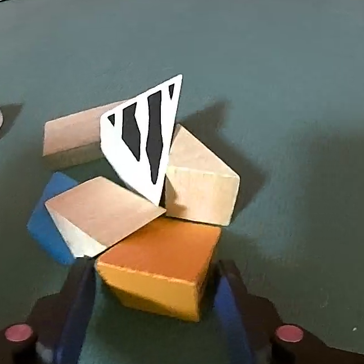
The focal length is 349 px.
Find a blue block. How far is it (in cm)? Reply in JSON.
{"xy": [44, 218], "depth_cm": 12.8}
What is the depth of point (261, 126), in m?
0.180
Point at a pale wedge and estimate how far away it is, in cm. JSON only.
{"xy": [102, 215], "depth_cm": 12.2}
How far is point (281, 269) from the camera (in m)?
0.127
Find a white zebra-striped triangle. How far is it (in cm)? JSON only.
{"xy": [146, 138], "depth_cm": 14.0}
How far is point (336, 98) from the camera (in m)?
0.187
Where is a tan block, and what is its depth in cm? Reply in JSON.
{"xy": [71, 136], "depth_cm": 17.6}
